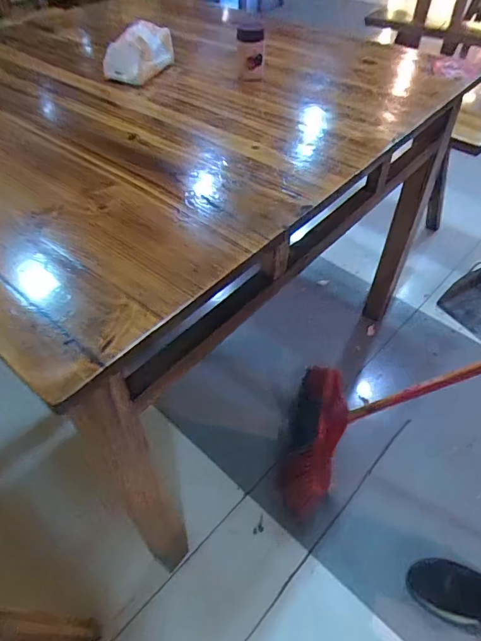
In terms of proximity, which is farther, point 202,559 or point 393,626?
point 202,559

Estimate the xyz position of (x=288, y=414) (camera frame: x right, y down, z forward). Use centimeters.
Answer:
(12.1, 23.7, 110.7)

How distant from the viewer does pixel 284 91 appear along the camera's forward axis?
0.73 meters

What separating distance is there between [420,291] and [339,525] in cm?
79.5

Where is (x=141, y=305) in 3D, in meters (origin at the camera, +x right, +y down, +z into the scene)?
(-0.096, -0.015, 0.422)

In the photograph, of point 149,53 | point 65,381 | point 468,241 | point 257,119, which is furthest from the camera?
point 468,241

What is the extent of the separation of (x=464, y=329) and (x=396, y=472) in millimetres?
551

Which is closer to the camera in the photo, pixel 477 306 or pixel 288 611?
pixel 288 611

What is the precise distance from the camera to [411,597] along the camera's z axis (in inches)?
34.31

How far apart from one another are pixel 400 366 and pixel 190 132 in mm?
874

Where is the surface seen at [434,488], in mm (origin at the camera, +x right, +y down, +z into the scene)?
(455, 393, 1024)

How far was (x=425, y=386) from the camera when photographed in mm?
803

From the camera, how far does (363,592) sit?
0.87 m

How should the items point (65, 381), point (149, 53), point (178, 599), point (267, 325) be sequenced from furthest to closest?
point (267, 325) → point (178, 599) → point (149, 53) → point (65, 381)

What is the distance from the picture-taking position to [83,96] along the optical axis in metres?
0.76

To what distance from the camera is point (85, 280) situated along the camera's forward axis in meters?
0.45

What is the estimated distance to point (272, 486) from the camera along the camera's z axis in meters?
1.01

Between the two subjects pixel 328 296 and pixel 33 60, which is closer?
pixel 33 60

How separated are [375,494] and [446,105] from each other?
0.81m

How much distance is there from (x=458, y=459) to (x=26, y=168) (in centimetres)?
109.7

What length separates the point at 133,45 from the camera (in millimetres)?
768

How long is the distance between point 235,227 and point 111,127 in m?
0.32

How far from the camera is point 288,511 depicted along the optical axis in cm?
97.2
